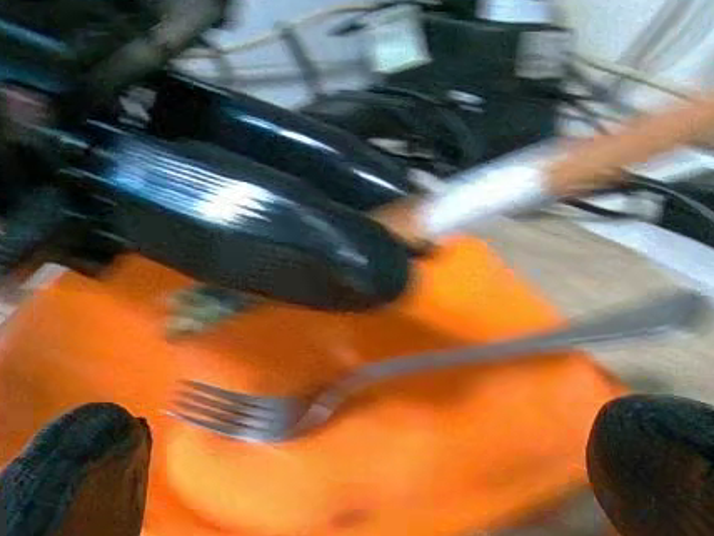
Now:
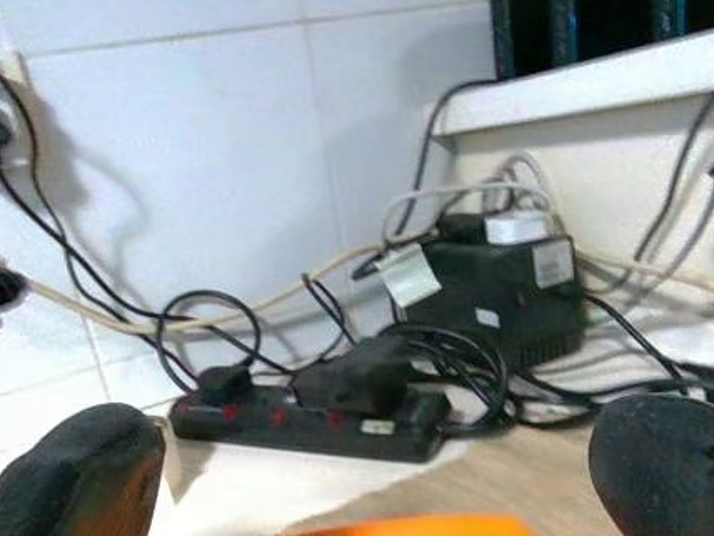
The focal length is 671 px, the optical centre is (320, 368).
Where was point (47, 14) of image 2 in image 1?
out of view
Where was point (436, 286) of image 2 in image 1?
[420, 56]
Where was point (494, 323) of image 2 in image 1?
[472, 105]
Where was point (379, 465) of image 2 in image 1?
hidden
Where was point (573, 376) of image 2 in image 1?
hidden
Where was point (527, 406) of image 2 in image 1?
hidden
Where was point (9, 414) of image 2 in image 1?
out of view
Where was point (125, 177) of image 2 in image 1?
out of view
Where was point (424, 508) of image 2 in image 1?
hidden
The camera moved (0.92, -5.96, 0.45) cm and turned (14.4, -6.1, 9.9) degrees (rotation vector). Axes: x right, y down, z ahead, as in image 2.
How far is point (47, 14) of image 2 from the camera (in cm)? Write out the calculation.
Match in image 1: out of view, so can't triangulate
Depth ~ 58.4 cm
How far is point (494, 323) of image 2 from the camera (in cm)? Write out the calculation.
Match in image 1: (472, 105)
Lens distortion: small
Without the rotation = (472, 105) rotated by (-14.4, 6.1, -9.9) degrees = (504, 254)
Shift in y = 254 - 323 = -69 px
Pixels from centre = 254 - 368 = -114 px
Depth = (focal length * move down - pixels from centre * move ahead) / shift = (671 * (-5.96) - (-114) * 0.45) / (-69) = (-3999.16 - (-51.3)) / (-69) = -3947.86 / (-69) = 57.2 cm
